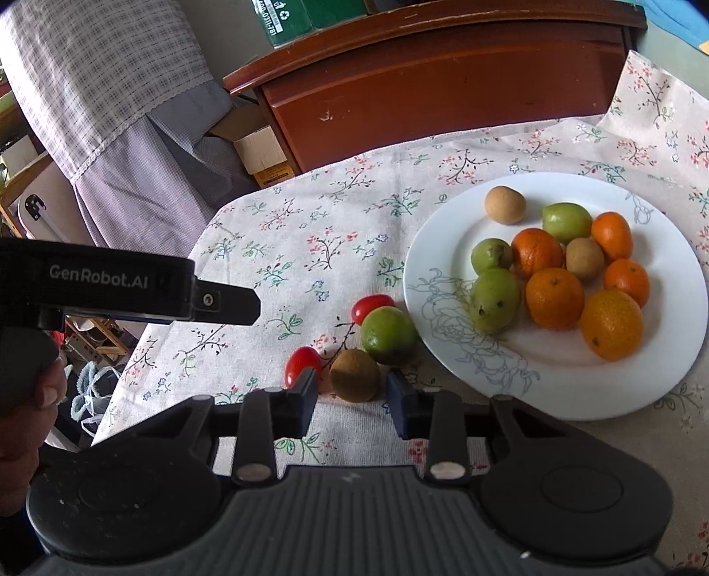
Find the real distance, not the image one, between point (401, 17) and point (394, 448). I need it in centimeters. About 35.4 centimeters
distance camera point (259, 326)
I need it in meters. About 0.248 meters
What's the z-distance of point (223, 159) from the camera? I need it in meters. About 0.520 meters
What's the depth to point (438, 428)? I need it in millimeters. About 74 millimeters
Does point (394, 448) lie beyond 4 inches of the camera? Yes
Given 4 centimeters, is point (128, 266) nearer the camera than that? No
